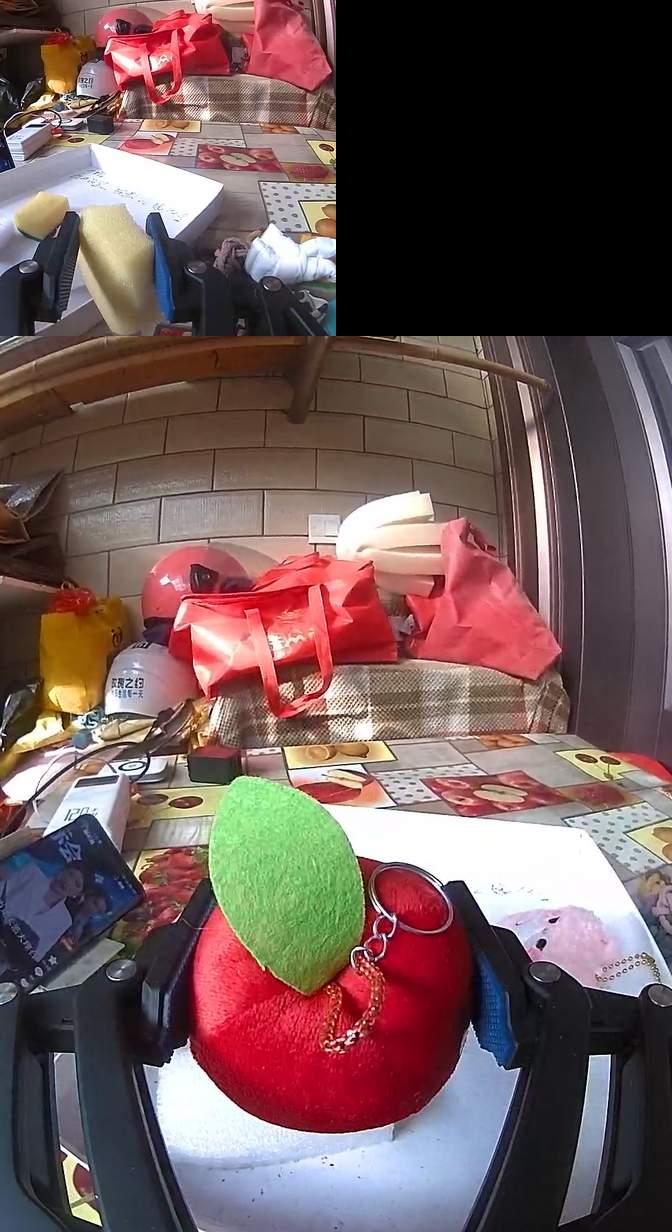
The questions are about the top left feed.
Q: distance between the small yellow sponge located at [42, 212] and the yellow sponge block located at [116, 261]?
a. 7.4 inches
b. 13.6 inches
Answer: a
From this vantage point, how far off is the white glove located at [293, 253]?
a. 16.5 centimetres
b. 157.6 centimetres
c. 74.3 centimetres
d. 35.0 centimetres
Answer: a
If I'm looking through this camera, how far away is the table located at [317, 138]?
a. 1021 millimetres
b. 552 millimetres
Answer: b
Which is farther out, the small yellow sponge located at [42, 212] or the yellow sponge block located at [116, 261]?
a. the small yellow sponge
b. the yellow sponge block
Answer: a
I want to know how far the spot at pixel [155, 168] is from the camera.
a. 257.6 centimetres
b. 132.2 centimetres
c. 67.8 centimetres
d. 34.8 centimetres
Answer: d
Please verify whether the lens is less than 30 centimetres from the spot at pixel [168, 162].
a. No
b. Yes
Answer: a
